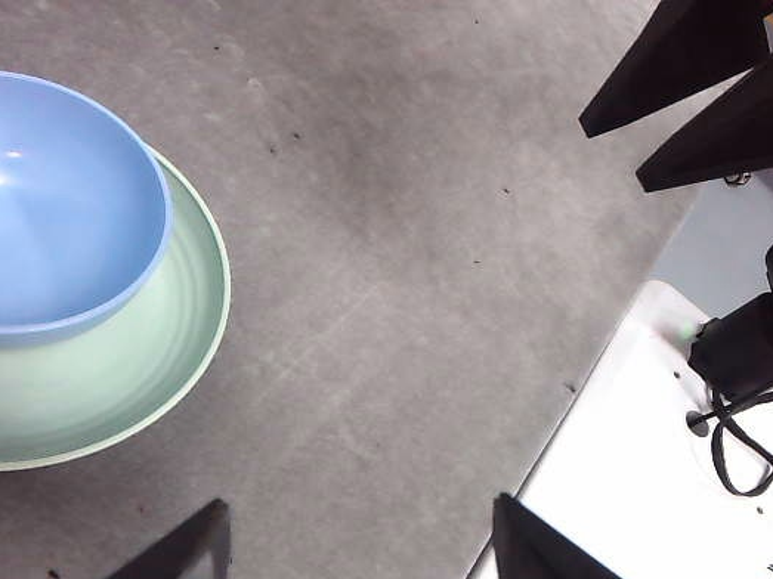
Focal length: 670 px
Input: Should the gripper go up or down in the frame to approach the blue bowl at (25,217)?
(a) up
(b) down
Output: (a) up
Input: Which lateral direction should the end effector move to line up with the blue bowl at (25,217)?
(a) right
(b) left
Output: (b) left
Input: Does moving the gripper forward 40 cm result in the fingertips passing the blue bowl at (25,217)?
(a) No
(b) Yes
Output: (b) Yes
